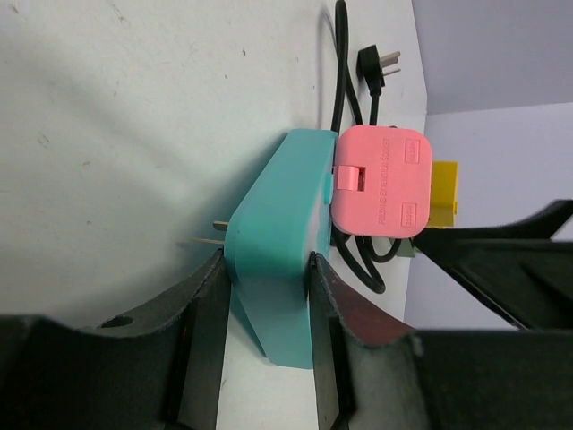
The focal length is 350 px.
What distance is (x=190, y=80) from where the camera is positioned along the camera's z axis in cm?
15.5

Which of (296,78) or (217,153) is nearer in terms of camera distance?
(217,153)

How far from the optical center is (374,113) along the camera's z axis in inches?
13.48

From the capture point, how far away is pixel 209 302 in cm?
10.0

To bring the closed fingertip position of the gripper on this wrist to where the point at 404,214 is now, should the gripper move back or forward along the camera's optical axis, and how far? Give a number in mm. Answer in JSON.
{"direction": "forward", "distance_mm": 55}

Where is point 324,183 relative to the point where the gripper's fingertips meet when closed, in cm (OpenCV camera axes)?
(2.5, -3.4, 2.3)

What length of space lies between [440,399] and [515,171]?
84.7 centimetres

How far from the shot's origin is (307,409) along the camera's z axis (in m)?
0.289

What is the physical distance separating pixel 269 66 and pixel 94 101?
120mm

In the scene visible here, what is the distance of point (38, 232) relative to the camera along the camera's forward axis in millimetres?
104

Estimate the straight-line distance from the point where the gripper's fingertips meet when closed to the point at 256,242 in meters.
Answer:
0.023

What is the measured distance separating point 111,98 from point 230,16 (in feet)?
0.286

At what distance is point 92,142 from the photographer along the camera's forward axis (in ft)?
0.386

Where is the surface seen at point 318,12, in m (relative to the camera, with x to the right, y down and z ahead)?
(0.025, -0.157, 0.267)

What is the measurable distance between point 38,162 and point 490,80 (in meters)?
0.815

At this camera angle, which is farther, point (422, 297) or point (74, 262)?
point (422, 297)

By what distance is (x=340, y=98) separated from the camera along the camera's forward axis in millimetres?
264

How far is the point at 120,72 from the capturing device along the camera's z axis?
0.410 ft

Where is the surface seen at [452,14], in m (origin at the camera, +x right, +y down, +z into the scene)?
(0.283, -0.342, 0.585)

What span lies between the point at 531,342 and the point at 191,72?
0.519ft

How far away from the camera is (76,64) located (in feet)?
0.365

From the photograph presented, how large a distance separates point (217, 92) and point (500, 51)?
2.203 feet

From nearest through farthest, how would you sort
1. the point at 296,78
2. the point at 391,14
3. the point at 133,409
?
the point at 133,409 → the point at 296,78 → the point at 391,14

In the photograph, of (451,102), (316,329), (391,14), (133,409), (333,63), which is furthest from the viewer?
(451,102)

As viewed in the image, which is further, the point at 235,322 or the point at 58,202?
the point at 235,322

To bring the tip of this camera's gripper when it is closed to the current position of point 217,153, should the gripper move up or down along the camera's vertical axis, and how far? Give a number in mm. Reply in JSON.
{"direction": "up", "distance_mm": 49}

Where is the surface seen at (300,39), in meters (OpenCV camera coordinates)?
(0.011, -0.124, 0.243)
